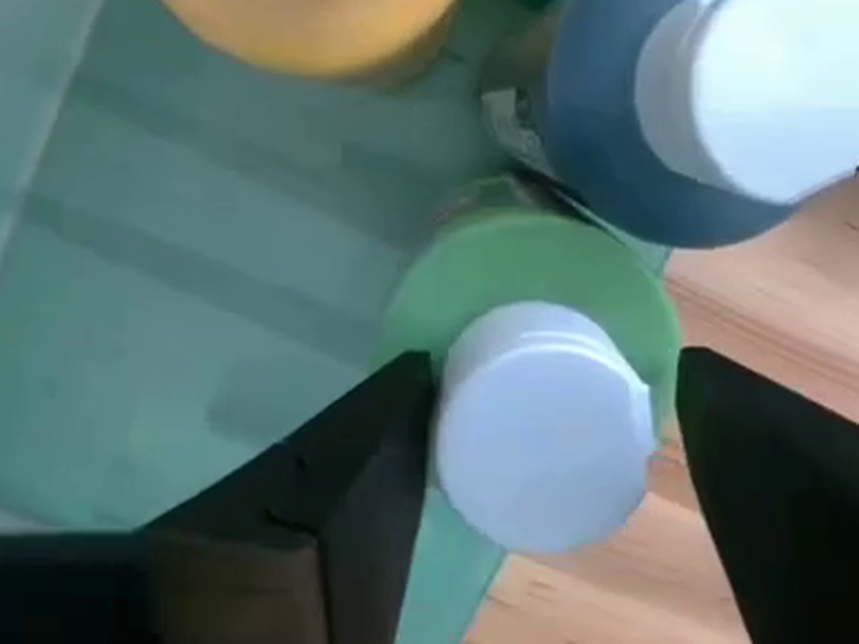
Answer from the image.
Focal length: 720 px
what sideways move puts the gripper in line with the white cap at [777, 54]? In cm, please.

Right 1.7cm.

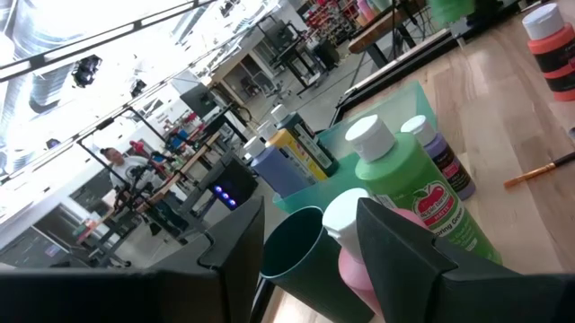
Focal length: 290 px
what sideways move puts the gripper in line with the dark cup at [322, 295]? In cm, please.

Right 1.7cm.

